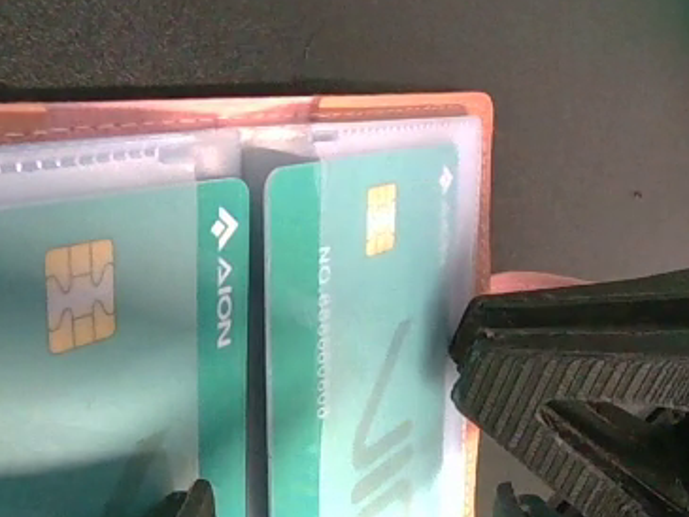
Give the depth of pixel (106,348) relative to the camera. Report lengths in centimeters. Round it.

Approx. 8cm.

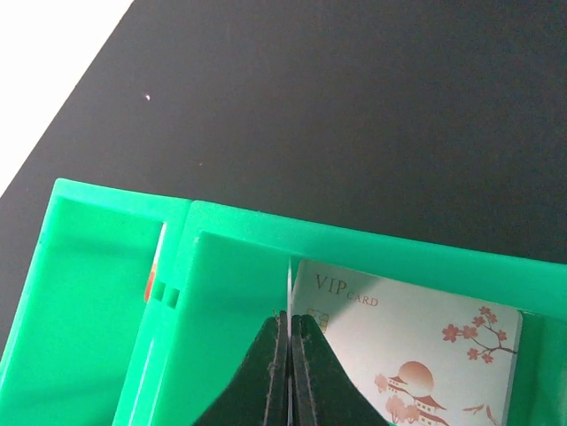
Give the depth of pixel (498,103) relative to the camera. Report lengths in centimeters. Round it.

Approx. 15cm.

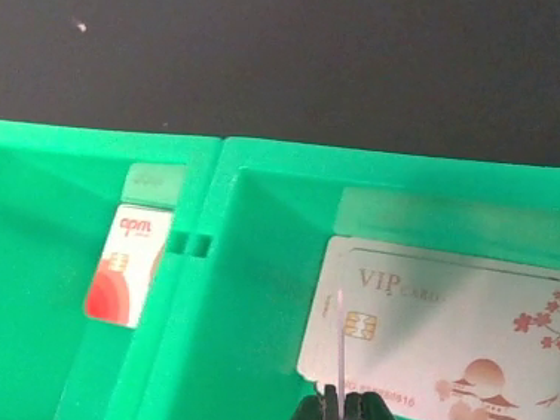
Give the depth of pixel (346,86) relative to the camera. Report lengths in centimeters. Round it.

Approx. 26cm.

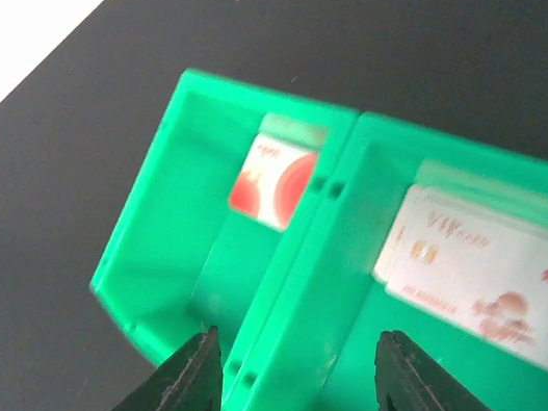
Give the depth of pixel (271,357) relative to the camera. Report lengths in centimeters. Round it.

Approx. 17cm.

